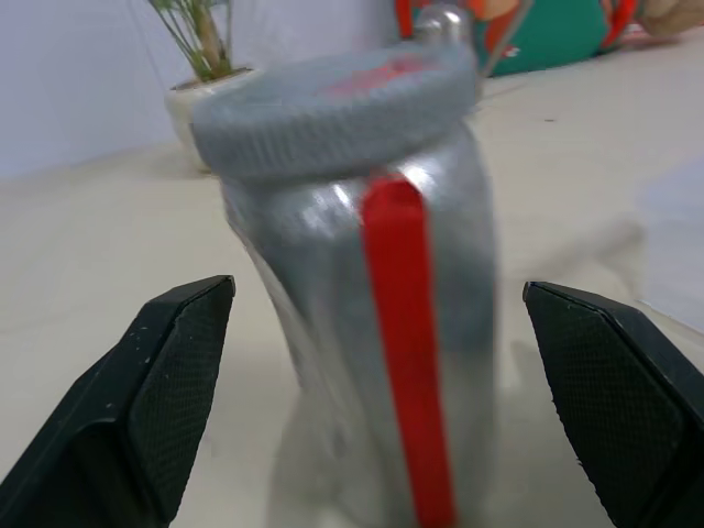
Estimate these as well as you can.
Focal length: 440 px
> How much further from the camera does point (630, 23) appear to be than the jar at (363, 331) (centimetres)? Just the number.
42.7
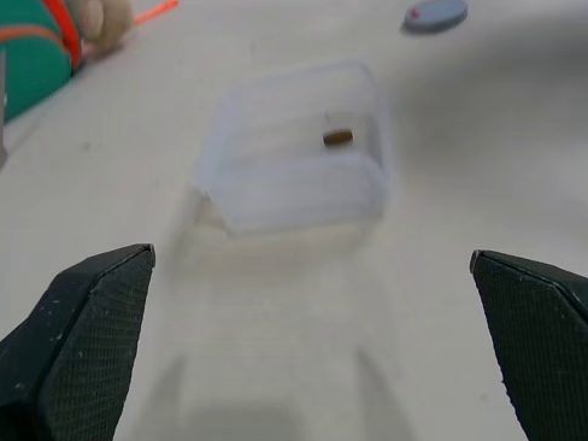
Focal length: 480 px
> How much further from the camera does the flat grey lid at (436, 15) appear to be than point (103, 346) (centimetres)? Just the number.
34.9
